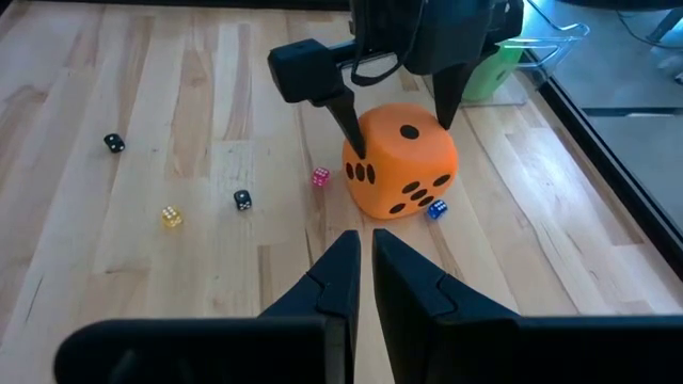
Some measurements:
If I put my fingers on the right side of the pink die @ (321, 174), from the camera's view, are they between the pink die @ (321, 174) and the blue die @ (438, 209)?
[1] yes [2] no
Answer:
1
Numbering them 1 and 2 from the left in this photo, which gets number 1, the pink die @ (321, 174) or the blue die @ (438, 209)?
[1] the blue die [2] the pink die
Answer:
2
